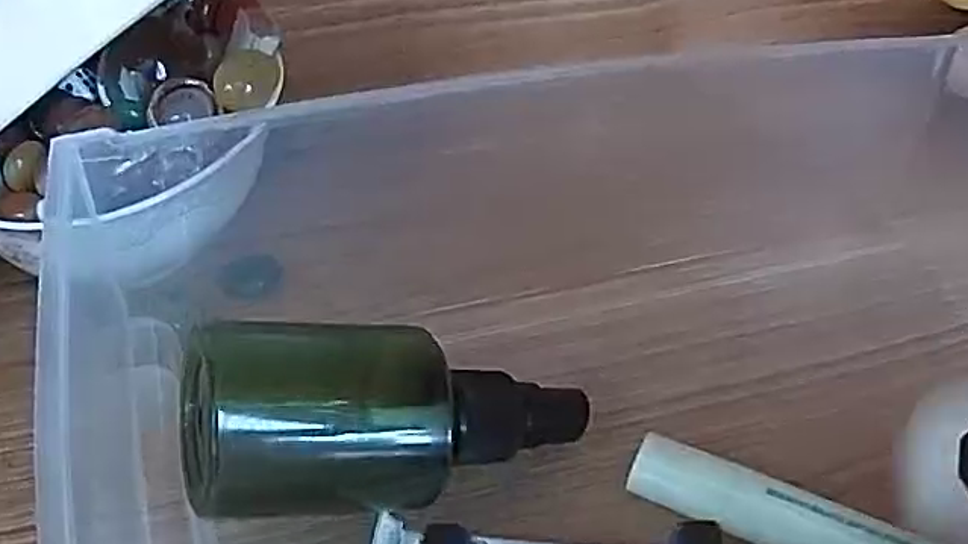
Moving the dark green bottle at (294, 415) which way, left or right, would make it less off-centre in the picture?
right
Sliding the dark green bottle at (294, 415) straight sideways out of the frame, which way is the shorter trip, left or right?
left
